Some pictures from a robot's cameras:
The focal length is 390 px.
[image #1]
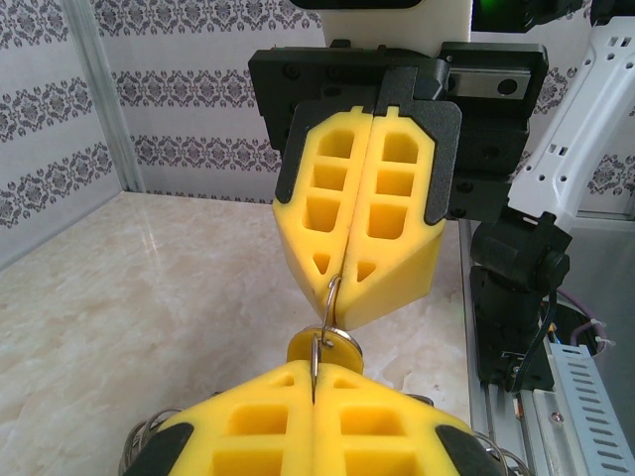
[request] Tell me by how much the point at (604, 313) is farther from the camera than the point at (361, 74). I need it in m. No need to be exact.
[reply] 0.34
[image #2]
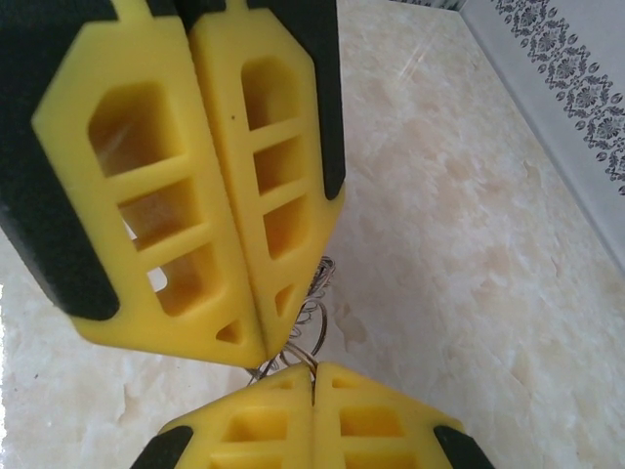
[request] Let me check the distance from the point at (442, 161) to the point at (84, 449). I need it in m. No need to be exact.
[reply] 0.48
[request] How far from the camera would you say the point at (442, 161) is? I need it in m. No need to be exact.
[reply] 0.51
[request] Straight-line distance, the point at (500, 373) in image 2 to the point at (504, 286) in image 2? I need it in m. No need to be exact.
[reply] 0.10
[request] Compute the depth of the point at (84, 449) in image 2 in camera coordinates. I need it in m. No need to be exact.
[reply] 0.26
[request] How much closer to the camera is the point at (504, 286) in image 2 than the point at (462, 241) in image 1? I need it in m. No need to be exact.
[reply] 0.18
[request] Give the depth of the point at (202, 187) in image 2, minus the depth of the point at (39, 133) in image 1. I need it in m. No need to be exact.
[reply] -0.65
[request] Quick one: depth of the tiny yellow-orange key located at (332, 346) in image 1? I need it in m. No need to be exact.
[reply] 0.10
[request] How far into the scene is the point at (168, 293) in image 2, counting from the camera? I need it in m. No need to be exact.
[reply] 0.07
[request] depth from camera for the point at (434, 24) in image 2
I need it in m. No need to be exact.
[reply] 0.67
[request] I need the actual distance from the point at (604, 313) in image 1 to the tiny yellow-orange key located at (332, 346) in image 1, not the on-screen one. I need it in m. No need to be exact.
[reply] 0.52
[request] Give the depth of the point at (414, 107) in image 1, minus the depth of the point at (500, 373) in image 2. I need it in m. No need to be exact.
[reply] -0.27
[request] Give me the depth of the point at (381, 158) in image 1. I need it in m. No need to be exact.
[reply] 0.12
